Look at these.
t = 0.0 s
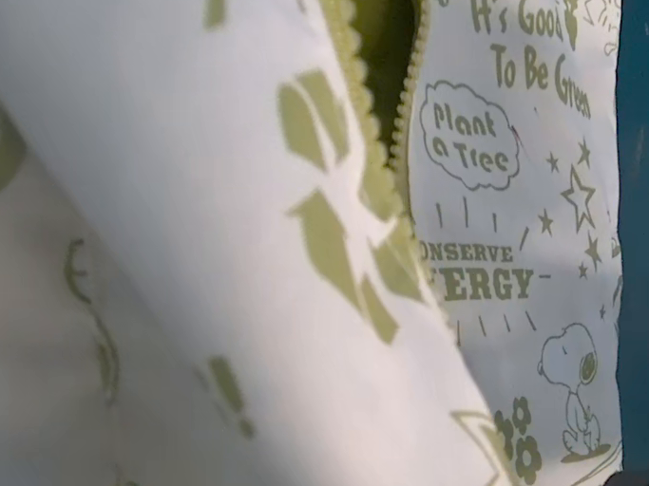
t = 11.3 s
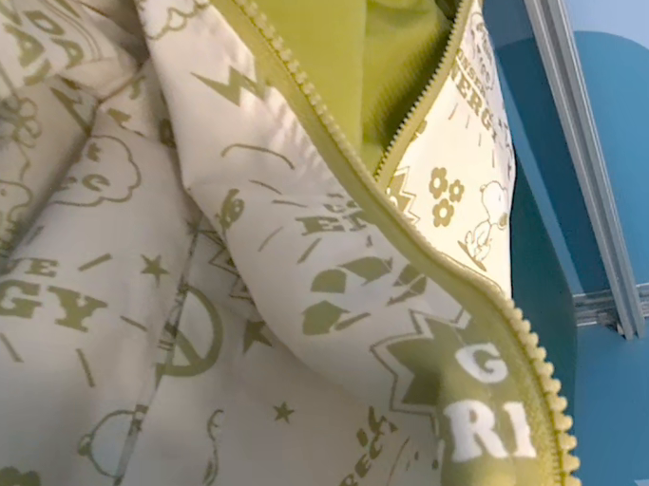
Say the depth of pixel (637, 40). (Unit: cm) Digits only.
60.3
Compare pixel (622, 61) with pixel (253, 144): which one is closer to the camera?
pixel (253, 144)
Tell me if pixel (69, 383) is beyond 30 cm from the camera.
No
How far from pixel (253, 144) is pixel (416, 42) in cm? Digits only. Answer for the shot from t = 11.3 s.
17.0
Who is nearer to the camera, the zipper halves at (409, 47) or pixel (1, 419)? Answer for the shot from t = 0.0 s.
pixel (1, 419)
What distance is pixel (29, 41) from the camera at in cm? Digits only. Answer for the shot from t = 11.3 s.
18.9
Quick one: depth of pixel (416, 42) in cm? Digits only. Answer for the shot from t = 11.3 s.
35.4
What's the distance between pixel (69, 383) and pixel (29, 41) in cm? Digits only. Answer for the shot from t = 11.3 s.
7.6
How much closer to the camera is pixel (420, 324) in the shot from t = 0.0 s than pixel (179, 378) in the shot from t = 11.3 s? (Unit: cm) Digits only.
12.3
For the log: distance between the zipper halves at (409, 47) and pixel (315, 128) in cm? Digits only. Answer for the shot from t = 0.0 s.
13.0
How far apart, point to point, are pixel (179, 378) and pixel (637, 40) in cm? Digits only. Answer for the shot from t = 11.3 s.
56.9
